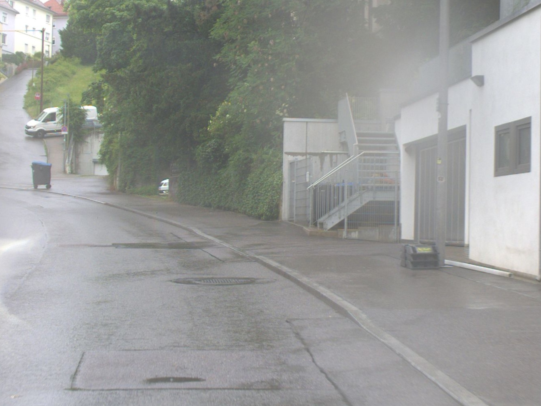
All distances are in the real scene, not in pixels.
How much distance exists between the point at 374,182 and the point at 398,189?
8.72ft

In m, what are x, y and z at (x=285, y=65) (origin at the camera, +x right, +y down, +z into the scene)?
(0.43, -4.03, 41.05)

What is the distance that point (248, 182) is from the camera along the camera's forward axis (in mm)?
43796

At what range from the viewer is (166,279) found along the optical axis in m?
19.7

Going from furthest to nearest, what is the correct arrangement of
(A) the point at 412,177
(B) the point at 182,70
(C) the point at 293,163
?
(B) the point at 182,70 → (C) the point at 293,163 → (A) the point at 412,177

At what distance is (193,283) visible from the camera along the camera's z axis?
62.7 feet

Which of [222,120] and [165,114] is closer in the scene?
[222,120]

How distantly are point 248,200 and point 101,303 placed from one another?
28496 mm

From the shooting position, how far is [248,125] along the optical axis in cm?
4503

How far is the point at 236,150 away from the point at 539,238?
29.3 meters

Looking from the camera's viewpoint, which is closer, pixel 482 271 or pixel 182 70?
pixel 482 271

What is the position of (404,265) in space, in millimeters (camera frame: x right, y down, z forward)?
(2045, 948, 21213)

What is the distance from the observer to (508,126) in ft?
66.0

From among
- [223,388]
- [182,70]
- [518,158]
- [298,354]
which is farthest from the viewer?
[182,70]

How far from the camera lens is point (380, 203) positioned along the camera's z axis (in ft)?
109

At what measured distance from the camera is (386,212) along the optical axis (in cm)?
3320

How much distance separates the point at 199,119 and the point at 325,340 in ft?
121

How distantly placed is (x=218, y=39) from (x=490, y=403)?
41.7 meters

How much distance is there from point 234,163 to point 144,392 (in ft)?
123

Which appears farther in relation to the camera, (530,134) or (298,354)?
(530,134)

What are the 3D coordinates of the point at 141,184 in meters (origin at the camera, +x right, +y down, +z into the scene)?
(-6.27, -0.88, 67.17)

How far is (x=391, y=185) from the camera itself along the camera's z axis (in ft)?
114

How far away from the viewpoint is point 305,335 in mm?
13054
